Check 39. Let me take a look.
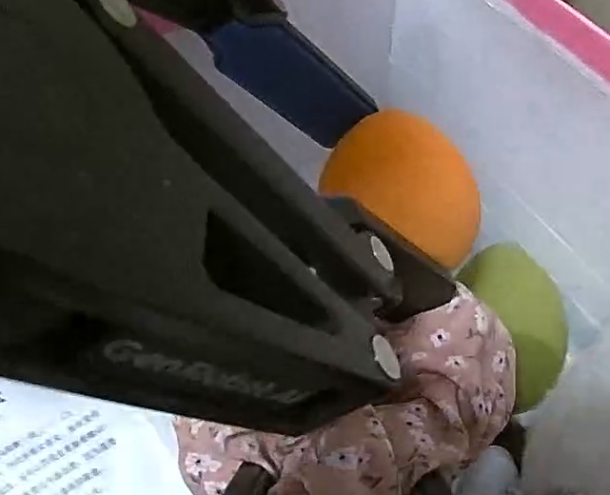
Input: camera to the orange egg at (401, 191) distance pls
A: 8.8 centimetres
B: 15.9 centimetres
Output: B
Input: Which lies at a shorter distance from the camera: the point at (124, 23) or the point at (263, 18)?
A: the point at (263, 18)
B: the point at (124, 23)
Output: B
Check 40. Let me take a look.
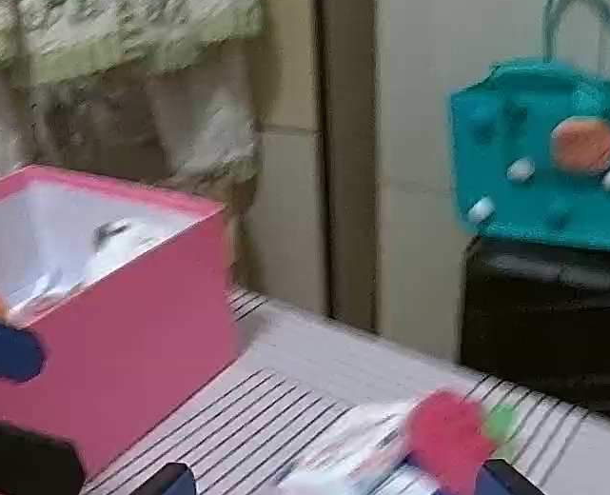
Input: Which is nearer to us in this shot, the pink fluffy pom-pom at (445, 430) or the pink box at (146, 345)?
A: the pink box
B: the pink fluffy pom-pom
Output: B
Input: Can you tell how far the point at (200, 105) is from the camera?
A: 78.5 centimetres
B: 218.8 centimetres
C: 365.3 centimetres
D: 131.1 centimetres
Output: D
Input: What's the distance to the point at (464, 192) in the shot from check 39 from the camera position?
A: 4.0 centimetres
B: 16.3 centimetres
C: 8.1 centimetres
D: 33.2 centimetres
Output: B
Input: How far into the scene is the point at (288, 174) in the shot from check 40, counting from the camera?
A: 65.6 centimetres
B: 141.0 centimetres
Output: B
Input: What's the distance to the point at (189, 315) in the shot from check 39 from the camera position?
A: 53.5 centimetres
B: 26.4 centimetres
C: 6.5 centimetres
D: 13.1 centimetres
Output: C
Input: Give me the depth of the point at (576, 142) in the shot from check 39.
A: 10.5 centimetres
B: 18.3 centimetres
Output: B
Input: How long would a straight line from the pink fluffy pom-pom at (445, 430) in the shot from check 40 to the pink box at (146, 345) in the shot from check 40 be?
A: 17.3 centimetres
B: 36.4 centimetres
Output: A
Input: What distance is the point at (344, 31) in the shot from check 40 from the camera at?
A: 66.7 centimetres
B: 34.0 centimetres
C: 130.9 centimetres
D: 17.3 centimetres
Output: C
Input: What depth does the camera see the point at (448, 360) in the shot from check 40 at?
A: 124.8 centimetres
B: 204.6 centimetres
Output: A
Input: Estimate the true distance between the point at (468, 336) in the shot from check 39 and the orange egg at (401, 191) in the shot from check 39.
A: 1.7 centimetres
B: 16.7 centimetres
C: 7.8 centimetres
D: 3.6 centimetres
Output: D
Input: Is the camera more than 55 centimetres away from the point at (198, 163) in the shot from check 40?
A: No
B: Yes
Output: B
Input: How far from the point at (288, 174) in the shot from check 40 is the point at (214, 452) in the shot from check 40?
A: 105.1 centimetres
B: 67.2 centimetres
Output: A
